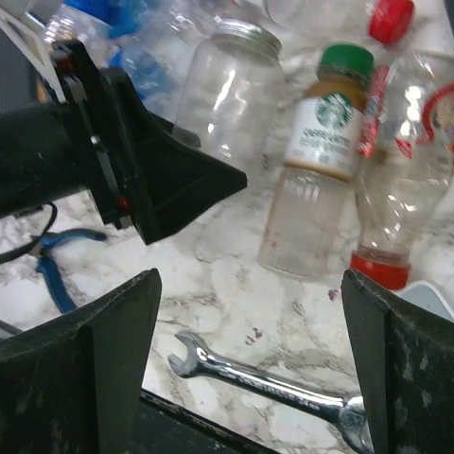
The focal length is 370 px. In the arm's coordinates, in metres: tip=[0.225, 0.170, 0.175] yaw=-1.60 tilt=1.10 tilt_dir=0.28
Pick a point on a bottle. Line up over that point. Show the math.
Bottle: pixel (321, 160)
Where the gripper would land: (364, 280)
Gap right in the picture ≈ -0.010 m
Gap up in the picture ≈ 0.082 m
Picture right, in the arm's axes = (cos(yaw), sin(yaw)) = (cos(-1.60), sin(-1.60)) = (-0.029, -1.000)
Picture up, in the arm's axes = (-sin(yaw), cos(yaw)) = (1.000, -0.029)
Move = gap right × picture right + gap up × picture up = -0.010 × (-0.029, -1.000) + 0.082 × (1.000, -0.029) = (0.082, 0.008) m
Goal = tip + move = (0.225, 0.170) + (0.082, 0.008) = (0.307, 0.178) m
Length of the move = √(0.082² + 0.008²) = 0.082 m
Lined up before moving (within 0.02 m)? 0.082 ≥ 0.02, so no
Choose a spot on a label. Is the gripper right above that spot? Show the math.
Label: pixel (327, 127)
Where the gripper would land: (364, 280)
Gap right in the picture ≈ -0.004 m
Gap up in the picture ≈ 0.104 m
Picture right, in the arm's axes = (cos(yaw), sin(yaw)) = (cos(-1.60), sin(-1.60)) = (-0.029, -1.000)
Picture up, in the arm's axes = (-sin(yaw), cos(yaw)) = (1.000, -0.029)
Move = gap right × picture right + gap up × picture up = -0.004 × (-0.029, -1.000) + 0.104 × (1.000, -0.029) = (0.104, 0.001) m
Goal = tip + move = (0.225, 0.170) + (0.104, 0.001) = (0.329, 0.171) m
Length of the move = √(0.104² + 0.001²) = 0.104 m
Lined up (within 0.02 m)? 0.104 ≥ 0.02, so no
